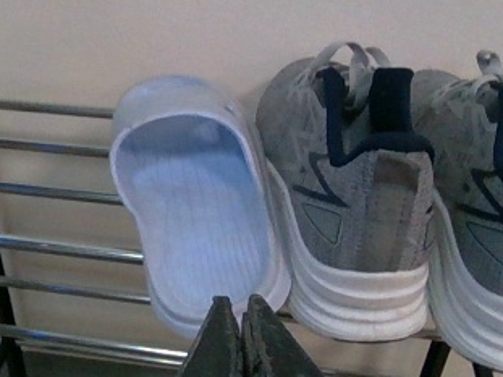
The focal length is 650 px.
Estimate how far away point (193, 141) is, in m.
0.464
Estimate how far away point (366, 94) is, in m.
0.399
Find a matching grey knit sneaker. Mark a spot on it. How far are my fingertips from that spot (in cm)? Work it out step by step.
Where the fingertips would meet: at (238, 315), depth ≈ 10.0 cm
Matching grey knit sneaker: at (351, 164), depth ≈ 31.3 cm
Forward = object depth − fingertip depth = 31.3 − 10.0 = 21.3 cm
Right of the fingertips ≈ 7.2 cm
Down from the fingertips ≈ -2.6 cm
Total distance = √(forward² + right² + down²) = √(21.3² + 7.2² + (-2.6)²) = 22.6 cm
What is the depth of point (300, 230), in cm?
35.3
